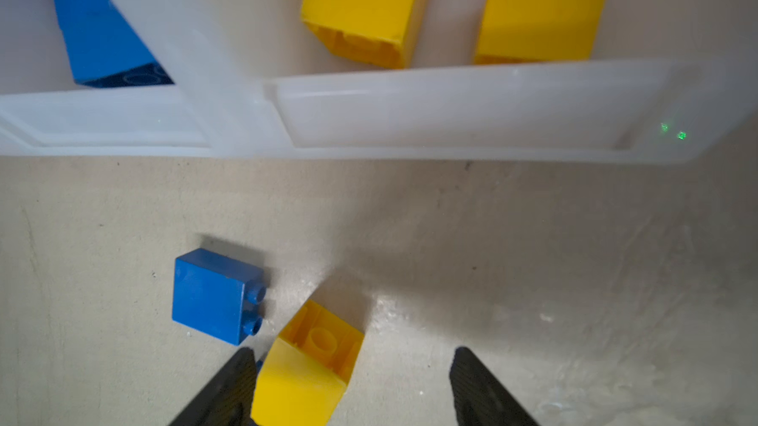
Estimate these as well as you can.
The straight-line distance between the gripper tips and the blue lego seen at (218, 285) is 0.08 meters.
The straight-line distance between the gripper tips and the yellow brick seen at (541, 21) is 0.12 meters.
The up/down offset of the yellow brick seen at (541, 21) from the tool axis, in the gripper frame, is 0.09 meters up.
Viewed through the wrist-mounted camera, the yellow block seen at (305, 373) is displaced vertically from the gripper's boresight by 0.02 meters down.
